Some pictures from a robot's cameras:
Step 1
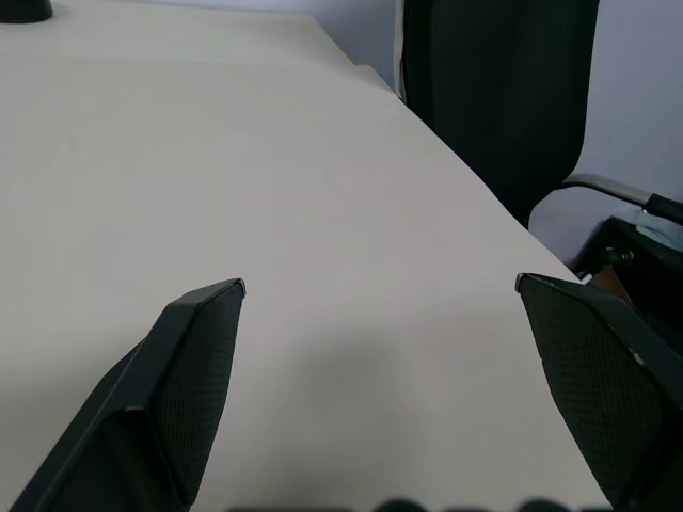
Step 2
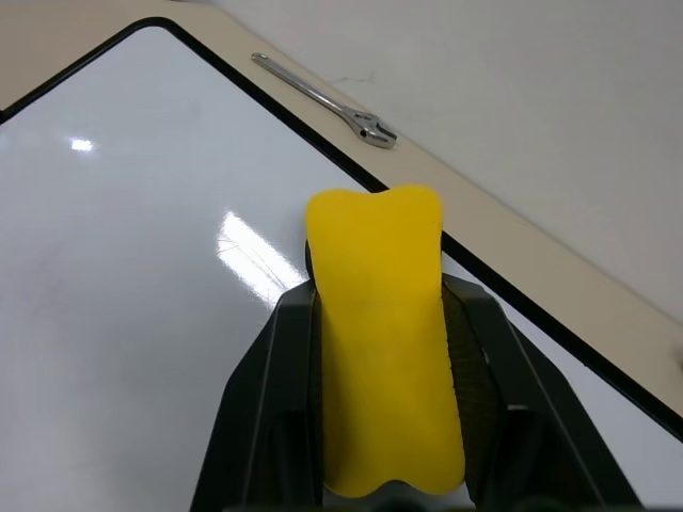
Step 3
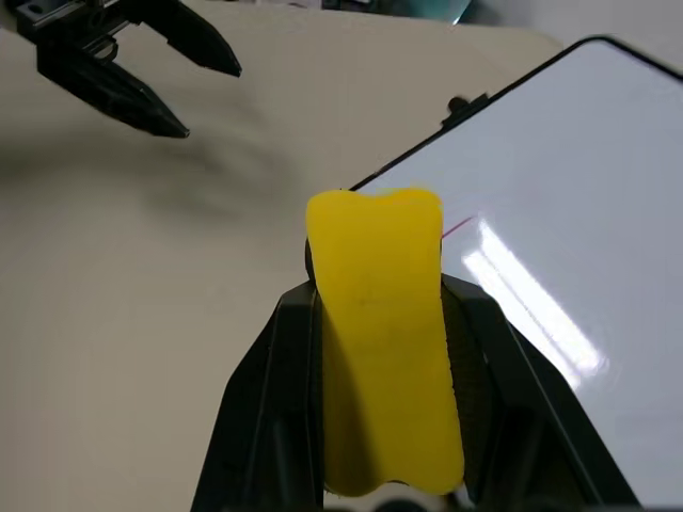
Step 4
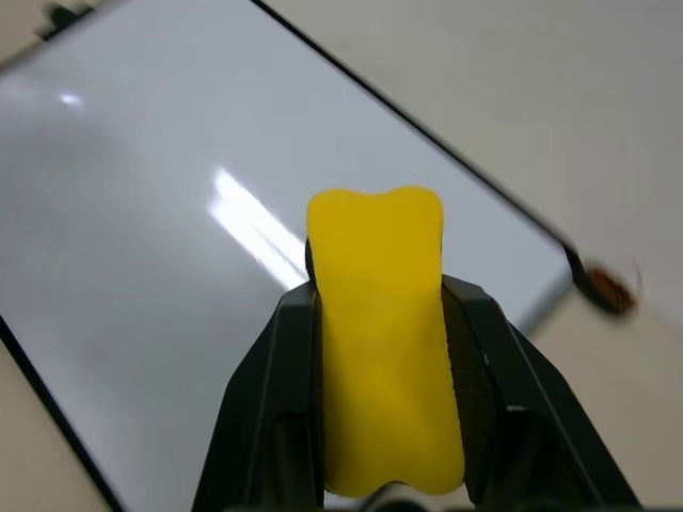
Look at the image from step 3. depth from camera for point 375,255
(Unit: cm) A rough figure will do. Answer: 9
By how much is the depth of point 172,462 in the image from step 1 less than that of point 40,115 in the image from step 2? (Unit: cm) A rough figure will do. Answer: 8
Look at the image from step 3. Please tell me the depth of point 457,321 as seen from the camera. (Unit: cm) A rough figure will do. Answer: 8
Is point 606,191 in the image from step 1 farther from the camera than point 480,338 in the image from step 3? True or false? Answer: true
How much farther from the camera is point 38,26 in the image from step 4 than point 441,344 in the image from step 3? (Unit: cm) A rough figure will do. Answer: 15
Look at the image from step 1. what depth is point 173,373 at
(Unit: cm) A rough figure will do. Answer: 6
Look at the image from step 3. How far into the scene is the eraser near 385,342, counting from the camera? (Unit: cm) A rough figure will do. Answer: 8
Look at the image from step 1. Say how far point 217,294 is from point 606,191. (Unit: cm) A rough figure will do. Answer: 94
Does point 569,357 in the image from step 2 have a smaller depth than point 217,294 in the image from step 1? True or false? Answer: false
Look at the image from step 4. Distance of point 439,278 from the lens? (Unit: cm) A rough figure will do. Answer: 9
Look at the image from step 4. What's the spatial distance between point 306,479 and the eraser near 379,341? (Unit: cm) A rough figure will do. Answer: 3
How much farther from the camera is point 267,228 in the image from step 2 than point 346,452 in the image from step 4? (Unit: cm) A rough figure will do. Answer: 5
